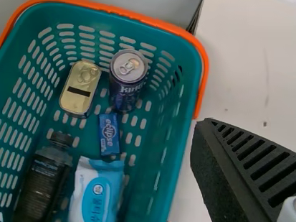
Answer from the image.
Width of the flat gold tin near (79, 87) please. Tell me briefly.
=> Somewhere near 5.5cm.
Between the flat gold tin near (79, 87) and the small blue pack near (108, 133), which object is physically bigger? Tell me briefly.
=> The flat gold tin, by longest dimension.
I'd like to know the width of the small blue pack near (108, 133). Tell me briefly.
=> Around 3.5cm across.
How far from the blue-white packet near (97, 203) is the can near (127, 81)? Tell me briefly.
=> I'd say 19.7cm.
